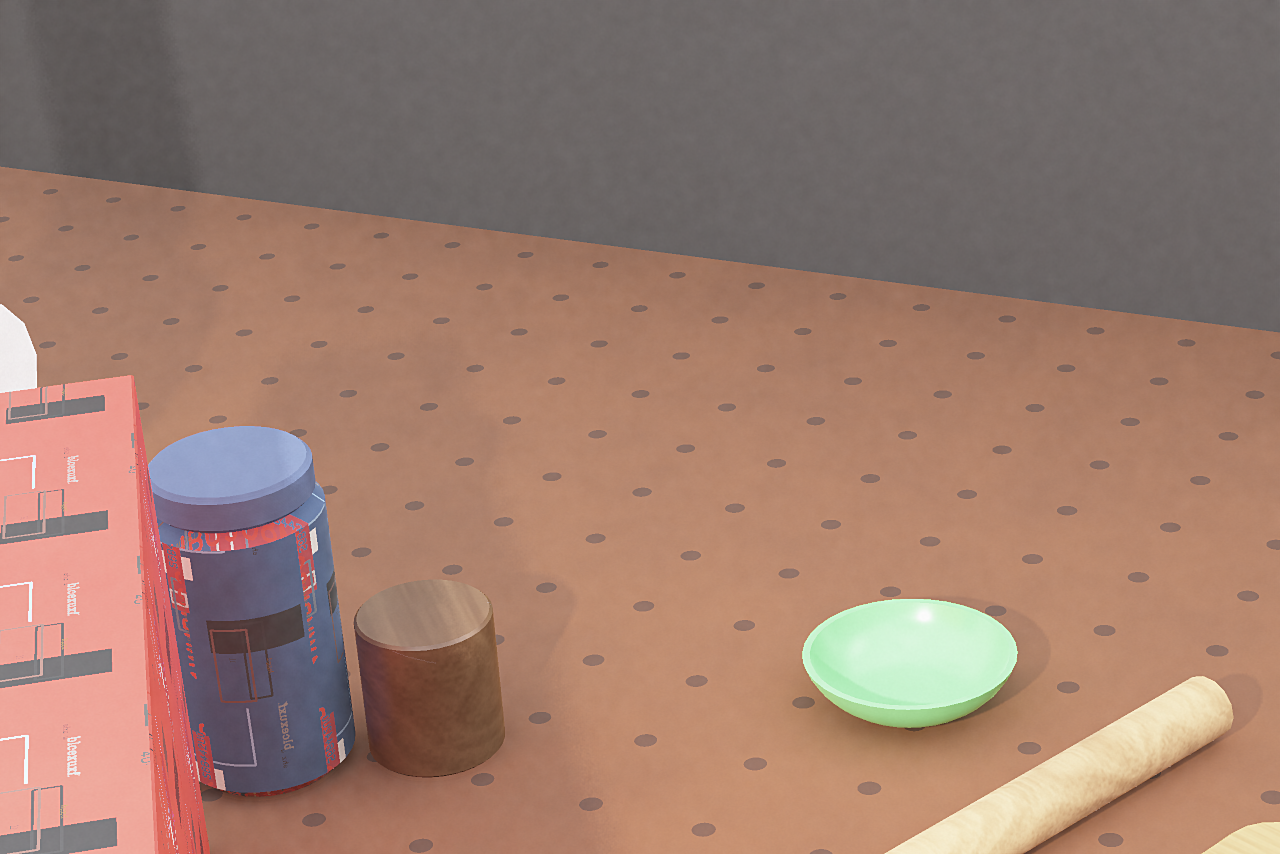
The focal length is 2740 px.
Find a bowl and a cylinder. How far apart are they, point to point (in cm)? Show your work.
Bowl: pixel (910, 661), depth ~ 112.4 cm
Cylinder: pixel (430, 677), depth ~ 105.6 cm
Offset in the image plane ~ 19.2 cm
Depth offset = 112.4 - 105.6 = 6.8 cm
Distance = sqrt(offset in the image plane**2 + depth offset**2) = sqrt(19.2**2 + 6.8**2) = 20.4 cm
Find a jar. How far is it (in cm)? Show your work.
Pixel: (254, 608)
Opposite edges: (227, 427), (286, 792)
Apparent size = sqrt((286 - 227)**2 + (792 - 427)**2) = 370 px
Physical size ~ 14.4 cm
Depth = focal length * physical size / apparent size = 2740 * 14.4 / 370 = 106.6 cm
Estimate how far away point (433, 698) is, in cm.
106.0
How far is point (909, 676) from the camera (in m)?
1.114
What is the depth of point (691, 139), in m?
1.504
